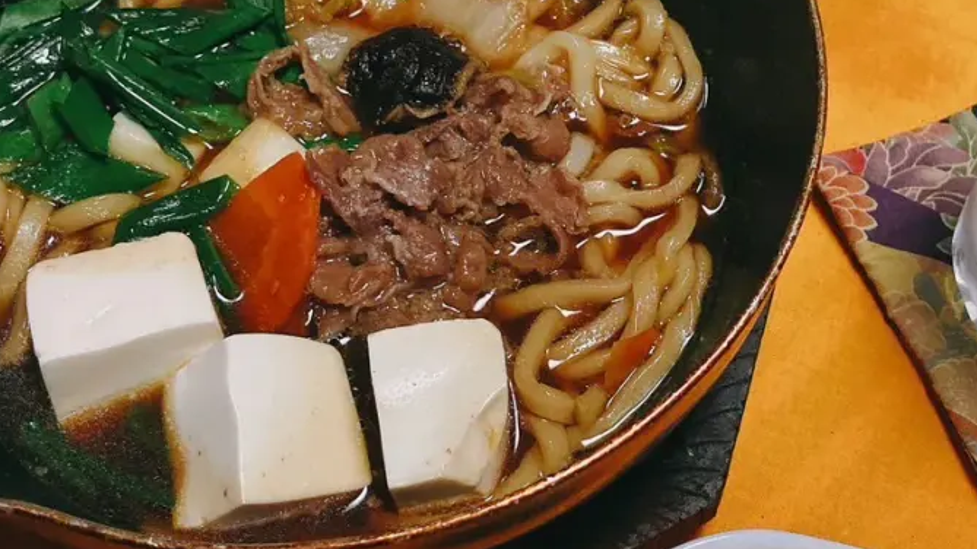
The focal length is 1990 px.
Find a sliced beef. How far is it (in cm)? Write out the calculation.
Position in the image: (444, 212)
Edges: (314, 297), (568, 129)
Size in the image = sqrt((568 - 314)**2 + (297 - 129)**2) = 305 px
Physical size ~ 6.9 cm
Depth = focal length * physical size / size in the image = 1990 * 6.9 / 305 = 45.0 cm
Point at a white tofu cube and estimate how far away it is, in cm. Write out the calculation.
Position in the image: (262, 428)
Edges: (170, 456), (354, 400)
Size in the image = sqrt((354 - 170)**2 + (456 - 400)**2) = 192 px
Physical size ~ 3.9 cm
Depth = focal length * physical size / size in the image = 1990 * 3.9 / 192 = 40.4 cm
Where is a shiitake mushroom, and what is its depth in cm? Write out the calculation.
Position in the image: (403, 76)
Edges: (349, 100), (465, 53)
Size in the image = sqrt((465 - 349)**2 + (100 - 53)**2) = 125 px
Physical size ~ 3.0 cm
Depth = focal length * physical size / size in the image = 1990 * 3.0 / 125 = 47.8 cm
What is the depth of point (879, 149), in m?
0.486
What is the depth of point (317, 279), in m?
0.441
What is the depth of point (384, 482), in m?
0.413
